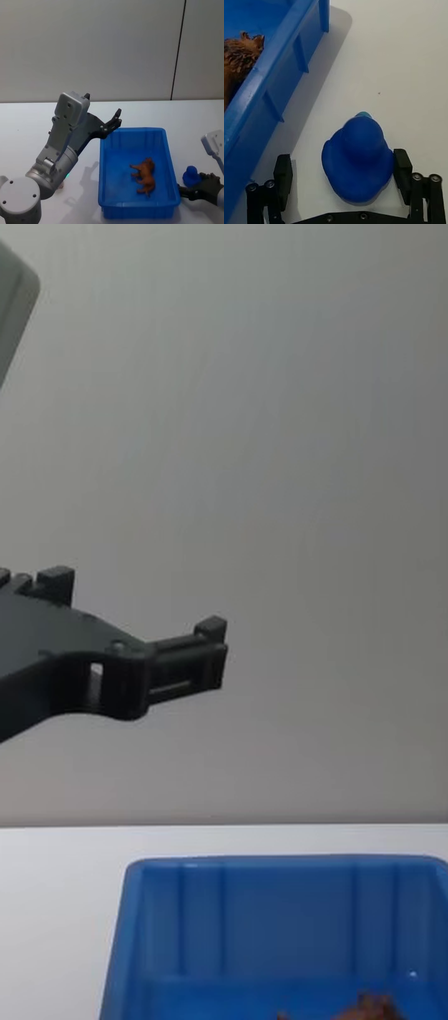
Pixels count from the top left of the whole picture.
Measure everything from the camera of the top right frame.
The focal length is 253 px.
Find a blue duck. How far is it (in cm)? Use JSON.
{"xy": [359, 144], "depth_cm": 14.9}
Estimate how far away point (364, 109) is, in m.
0.203
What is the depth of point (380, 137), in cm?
15.4
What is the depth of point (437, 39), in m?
0.237
